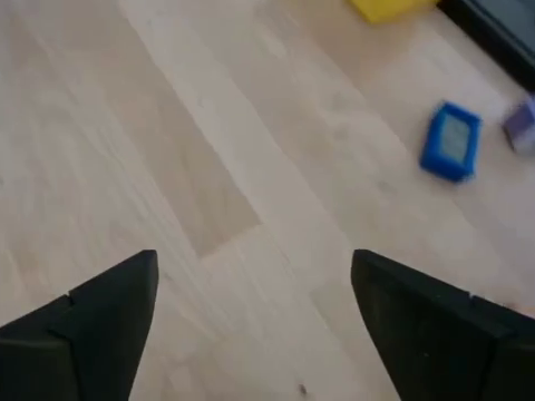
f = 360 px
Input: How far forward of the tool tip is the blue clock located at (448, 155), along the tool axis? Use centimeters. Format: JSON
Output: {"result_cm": 16.7}
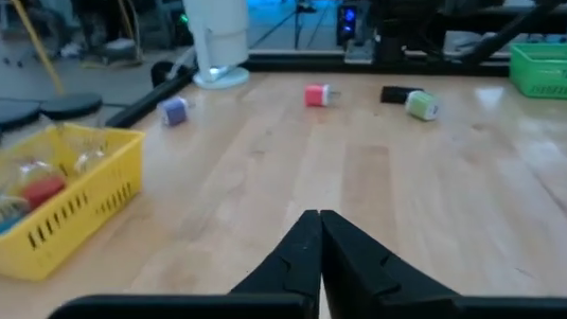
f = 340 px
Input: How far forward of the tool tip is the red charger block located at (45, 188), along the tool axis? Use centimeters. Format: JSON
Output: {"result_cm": 17.7}
